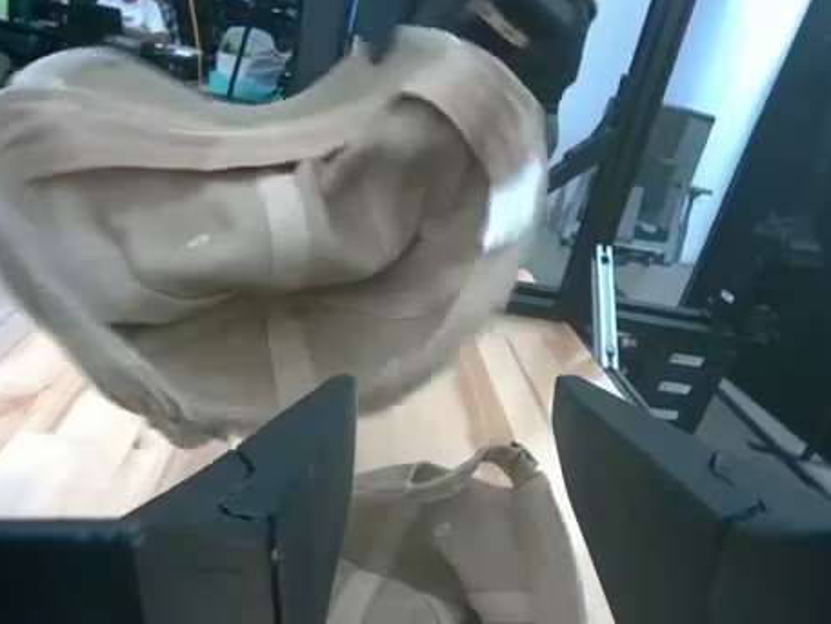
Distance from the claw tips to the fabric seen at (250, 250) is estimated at 0.114 m.
